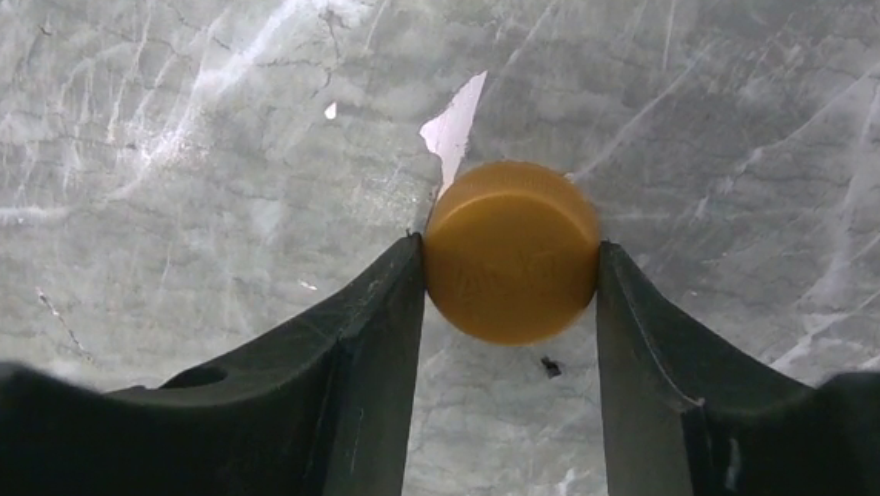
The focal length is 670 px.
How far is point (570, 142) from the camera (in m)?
0.146
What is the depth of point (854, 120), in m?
0.142
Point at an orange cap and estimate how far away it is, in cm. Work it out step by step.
Location: (513, 219)
Edge pixels: (510, 162), (510, 344)
Size in the image = 344 − 162 = 182 px
True size ≈ 4.0 cm
Distance = focal length × true size ÷ size in the image = 670 × 4.0 ÷ 182 = 14.7 cm
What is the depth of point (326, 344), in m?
0.086
